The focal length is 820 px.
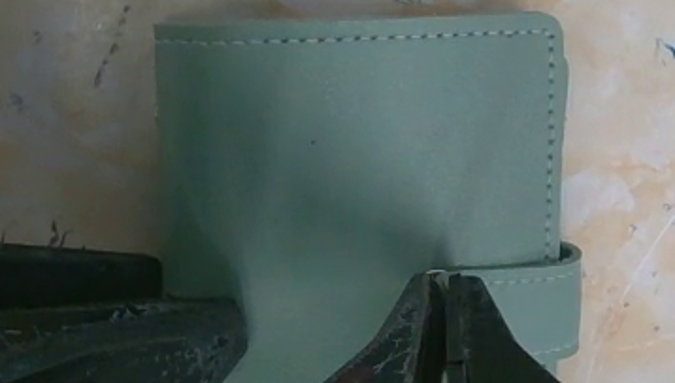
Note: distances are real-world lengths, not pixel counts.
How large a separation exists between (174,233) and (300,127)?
3.1 cm

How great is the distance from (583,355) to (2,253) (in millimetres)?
122

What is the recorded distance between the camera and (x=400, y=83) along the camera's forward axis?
0.145 metres

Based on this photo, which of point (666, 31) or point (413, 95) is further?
point (666, 31)

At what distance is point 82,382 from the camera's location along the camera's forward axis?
11.4 centimetres

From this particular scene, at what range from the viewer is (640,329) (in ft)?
0.605

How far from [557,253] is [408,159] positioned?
3.8cm

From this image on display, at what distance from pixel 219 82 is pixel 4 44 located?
39mm

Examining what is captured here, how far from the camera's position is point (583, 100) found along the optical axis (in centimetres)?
16.9

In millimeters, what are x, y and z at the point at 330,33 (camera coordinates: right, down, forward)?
(-1, -27, 141)

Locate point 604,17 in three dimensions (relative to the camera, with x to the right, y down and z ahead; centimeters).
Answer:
(5.6, -3.7, 16.5)

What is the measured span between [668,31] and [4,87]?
0.131 metres

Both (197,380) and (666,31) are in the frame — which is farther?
(666,31)

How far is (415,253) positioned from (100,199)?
5.9cm

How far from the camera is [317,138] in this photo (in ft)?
0.477

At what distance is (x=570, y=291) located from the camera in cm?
16.1

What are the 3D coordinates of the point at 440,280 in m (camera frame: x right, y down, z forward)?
(0.019, 0.016, 0.150)

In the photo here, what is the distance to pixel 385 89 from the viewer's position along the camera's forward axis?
14.4cm

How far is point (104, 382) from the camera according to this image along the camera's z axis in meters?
0.119

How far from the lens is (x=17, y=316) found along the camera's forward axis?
112 mm

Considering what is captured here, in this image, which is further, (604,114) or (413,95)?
(604,114)
